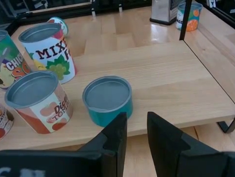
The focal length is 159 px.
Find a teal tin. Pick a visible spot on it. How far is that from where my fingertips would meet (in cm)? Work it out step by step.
Where the fingertips would meet: pixel (136, 118), depth ≈ 11.0 cm
Teal tin: pixel (107, 98), depth ≈ 20.6 cm
Ahead = object depth − fingertip depth = 20.6 − 11.0 = 9.6 cm
Right of the fingertips ≈ -2.8 cm
Down from the fingertips ≈ -0.8 cm
Total distance = √(ahead² + right² + down²) = √(9.6² + (-2.8)² + (-0.8)²) = 10.0 cm
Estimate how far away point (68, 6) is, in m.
0.69
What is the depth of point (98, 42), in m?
0.47
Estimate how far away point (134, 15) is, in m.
0.58
